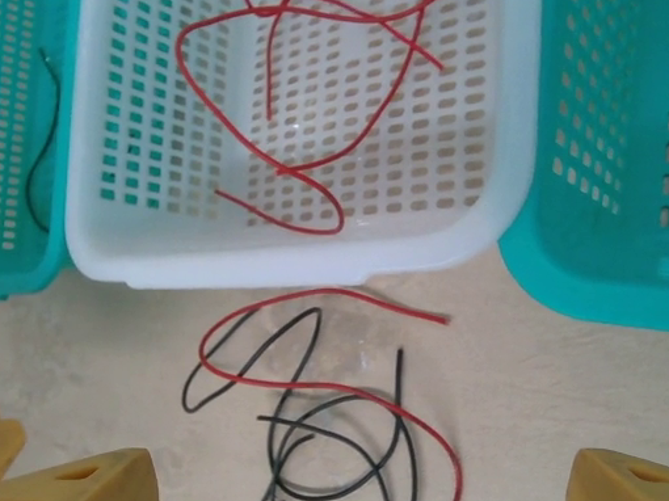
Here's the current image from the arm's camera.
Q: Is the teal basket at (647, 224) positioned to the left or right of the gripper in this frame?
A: right
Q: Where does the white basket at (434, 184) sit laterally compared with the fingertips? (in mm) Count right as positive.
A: 40
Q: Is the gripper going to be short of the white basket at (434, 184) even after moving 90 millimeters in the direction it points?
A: Yes
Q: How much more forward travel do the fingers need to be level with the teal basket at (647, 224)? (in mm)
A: 160
